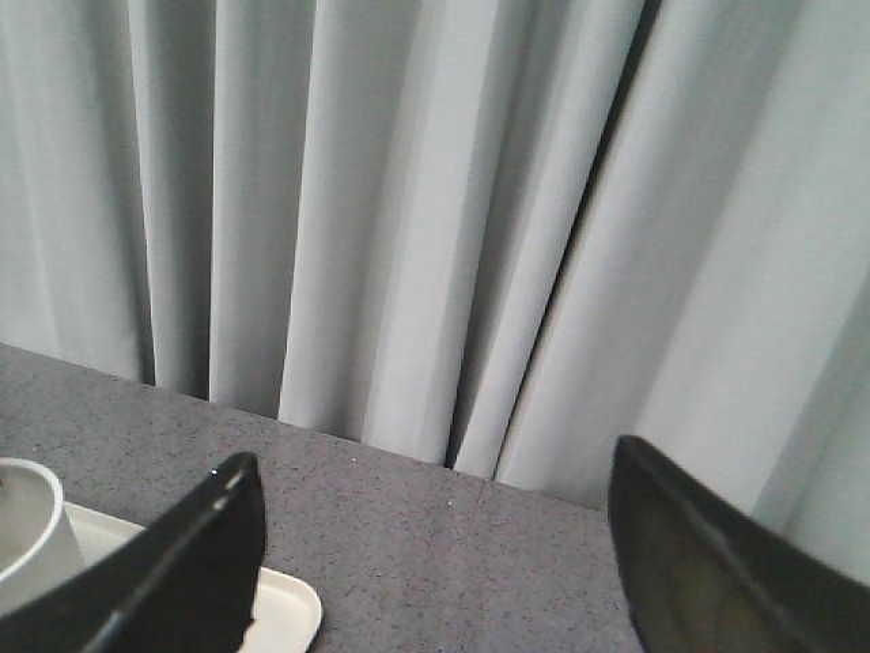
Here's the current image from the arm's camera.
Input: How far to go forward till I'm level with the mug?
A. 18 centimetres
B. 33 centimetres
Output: A.
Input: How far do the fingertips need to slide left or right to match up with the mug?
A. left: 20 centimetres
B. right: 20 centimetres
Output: A.
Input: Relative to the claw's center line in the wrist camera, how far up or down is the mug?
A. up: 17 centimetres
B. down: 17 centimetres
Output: B.
